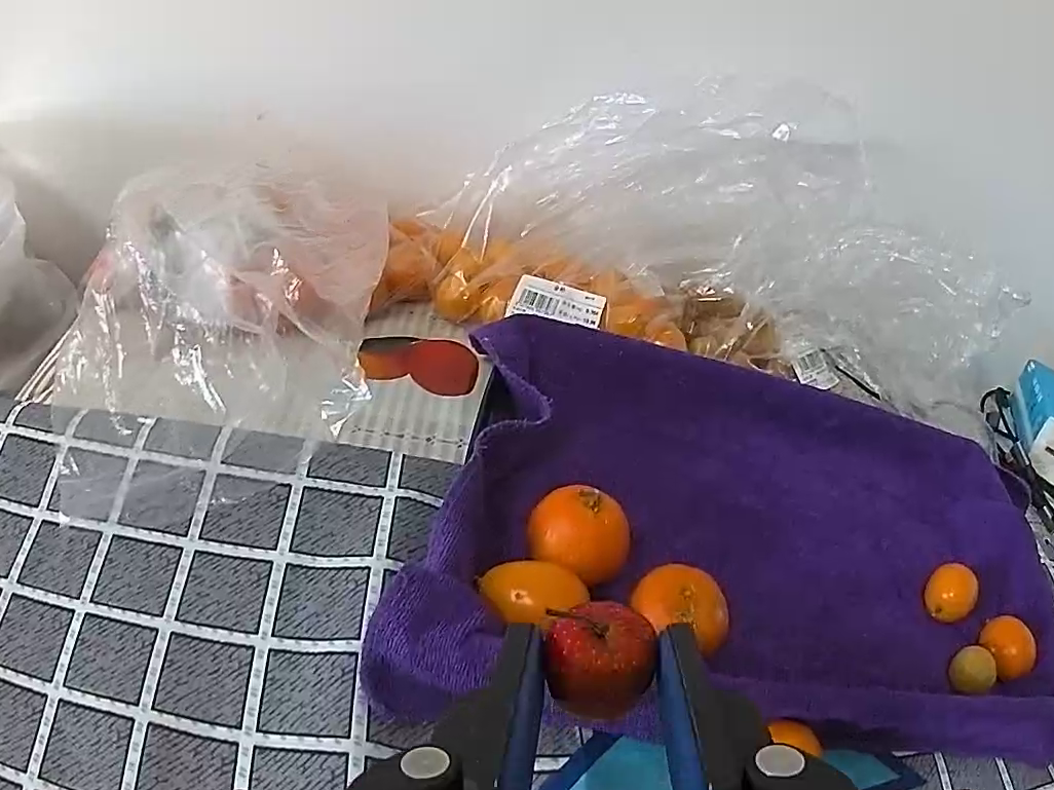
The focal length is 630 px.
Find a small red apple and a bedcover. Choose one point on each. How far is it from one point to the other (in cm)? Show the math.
Small red apple: at (600, 656), depth ≈ 10.8 cm
Bedcover: at (93, 641), depth ≈ 18.2 cm
Gap in the image plane ≈ 19.8 cm
Depth gap = 18.2 - 10.8 = 7.4 cm
Straight-line distance = √(gap in the image plane² + depth gap²) = √(19.8² + 7.4²) = 21.1 cm
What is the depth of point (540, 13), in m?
0.34
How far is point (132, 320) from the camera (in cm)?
24.7
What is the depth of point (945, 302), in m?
0.41
